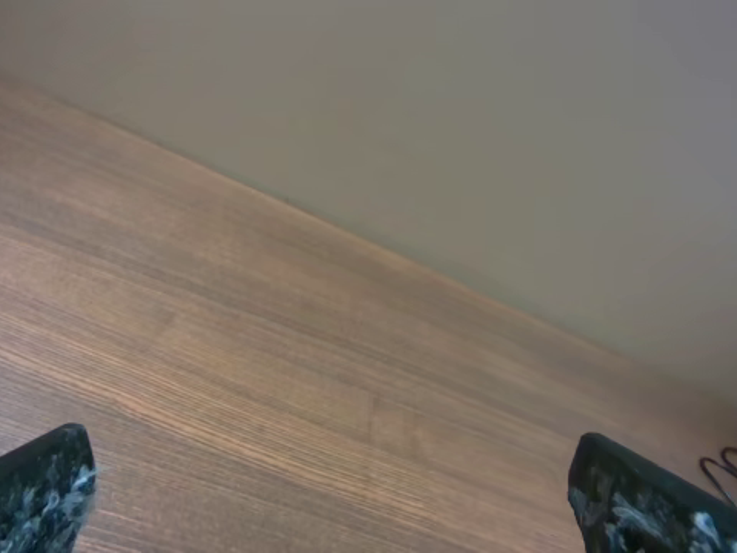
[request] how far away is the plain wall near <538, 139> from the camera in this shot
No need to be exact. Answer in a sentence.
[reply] The camera sees the plain wall near <538, 139> at a depth of 596 millimetres.
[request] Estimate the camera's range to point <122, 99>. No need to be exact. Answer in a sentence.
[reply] From the viewpoint of this photo, point <122, 99> is 579 millimetres away.
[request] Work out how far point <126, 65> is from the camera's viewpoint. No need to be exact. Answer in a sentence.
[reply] Seen from the camera, point <126, 65> lies at a depth of 561 millimetres.
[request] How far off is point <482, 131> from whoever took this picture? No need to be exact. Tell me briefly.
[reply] Looking through the camera, point <482, 131> is about 593 millimetres away.
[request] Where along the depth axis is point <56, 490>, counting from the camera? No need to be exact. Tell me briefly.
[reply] The camera is separated from point <56, 490> by 79 millimetres.
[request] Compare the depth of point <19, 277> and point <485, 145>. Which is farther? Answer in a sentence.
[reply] Given point <19, 277> and point <485, 145>, the farther one from the lens is point <485, 145>.
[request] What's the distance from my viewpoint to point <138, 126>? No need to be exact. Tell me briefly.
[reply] Looking through the camera, point <138, 126> is about 595 millimetres away.
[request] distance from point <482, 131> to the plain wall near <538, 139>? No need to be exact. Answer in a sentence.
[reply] In the real scene, point <482, 131> and the plain wall near <538, 139> are separated by 66 millimetres, point to point.
